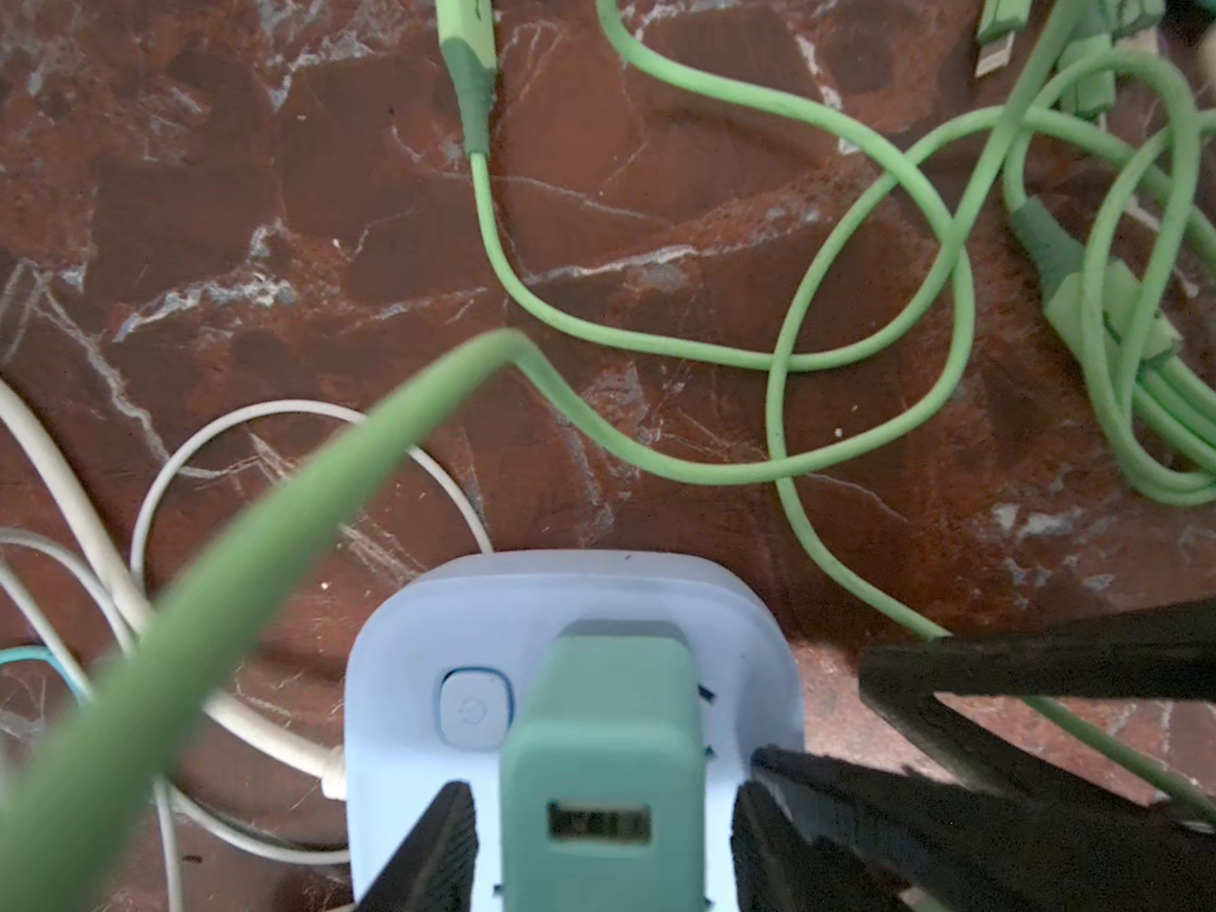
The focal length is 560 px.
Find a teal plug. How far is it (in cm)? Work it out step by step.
Location: (604, 909)
Edge pixels: (501, 817), (703, 816)
Size in pixels = sqrt((703 - 501)^2 + (817 - 816)^2) = 202 px
Actual size: about 2.5 cm
Distance from the camera = focal length * actual size / size in pixels = 560 * 2.5 / 202 = 6.9 cm
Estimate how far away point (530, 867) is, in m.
0.068
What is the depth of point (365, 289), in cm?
14.5
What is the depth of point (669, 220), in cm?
13.5
